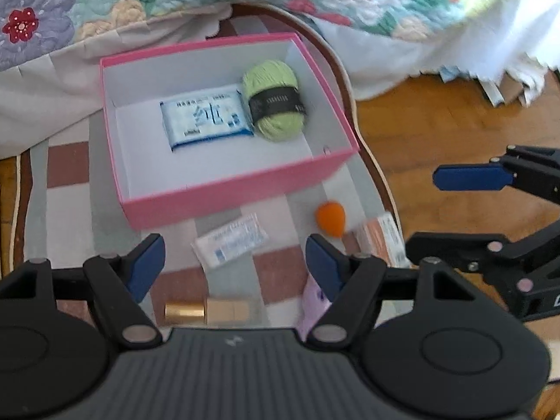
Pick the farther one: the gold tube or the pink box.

the pink box

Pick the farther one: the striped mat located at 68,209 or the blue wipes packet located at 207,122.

the blue wipes packet

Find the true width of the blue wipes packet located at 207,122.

0.119 metres

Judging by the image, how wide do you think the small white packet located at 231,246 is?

0.044 metres

